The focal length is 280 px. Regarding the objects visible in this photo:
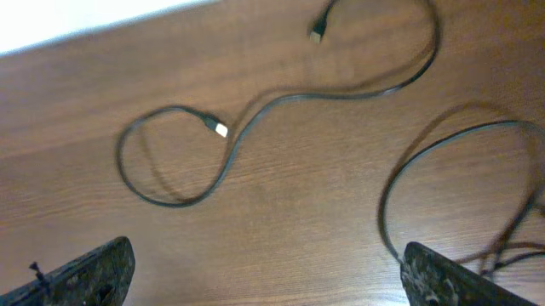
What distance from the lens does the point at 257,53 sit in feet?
1.170

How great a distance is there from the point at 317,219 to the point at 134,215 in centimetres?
24.0

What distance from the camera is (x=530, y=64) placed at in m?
0.319

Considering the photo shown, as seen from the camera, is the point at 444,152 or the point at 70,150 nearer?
the point at 444,152

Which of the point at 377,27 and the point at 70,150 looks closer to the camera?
the point at 377,27

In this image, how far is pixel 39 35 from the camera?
375 millimetres

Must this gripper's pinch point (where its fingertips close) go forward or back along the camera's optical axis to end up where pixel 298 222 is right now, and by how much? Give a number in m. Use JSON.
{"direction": "forward", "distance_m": 0.245}

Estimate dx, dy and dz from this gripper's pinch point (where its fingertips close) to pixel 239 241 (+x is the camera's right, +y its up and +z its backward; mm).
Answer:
(-38, -78, -253)

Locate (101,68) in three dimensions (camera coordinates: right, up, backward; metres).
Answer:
(-0.234, 0.117, -0.382)

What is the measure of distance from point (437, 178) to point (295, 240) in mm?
184

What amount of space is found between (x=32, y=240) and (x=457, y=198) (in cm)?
55.8

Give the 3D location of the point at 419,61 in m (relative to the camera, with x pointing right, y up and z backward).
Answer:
(0.181, 0.110, -0.333)

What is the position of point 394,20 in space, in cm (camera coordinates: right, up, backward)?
(15.4, 16.3, -33.9)

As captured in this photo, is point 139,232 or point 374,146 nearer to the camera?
point 374,146

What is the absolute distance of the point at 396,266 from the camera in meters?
0.324

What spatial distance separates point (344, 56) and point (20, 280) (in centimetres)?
53.1

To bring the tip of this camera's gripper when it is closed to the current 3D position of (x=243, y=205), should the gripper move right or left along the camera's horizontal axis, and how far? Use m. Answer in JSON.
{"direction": "left", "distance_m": 0.034}

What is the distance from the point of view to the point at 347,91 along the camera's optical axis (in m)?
0.341

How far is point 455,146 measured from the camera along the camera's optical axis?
12.73 inches

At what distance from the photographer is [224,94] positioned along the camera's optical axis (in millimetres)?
359

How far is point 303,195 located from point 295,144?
0.206ft

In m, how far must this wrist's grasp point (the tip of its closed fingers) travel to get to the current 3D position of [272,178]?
0.252

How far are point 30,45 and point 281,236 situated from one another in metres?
0.444

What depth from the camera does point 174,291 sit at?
354mm

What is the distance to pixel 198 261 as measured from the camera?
0.352 meters
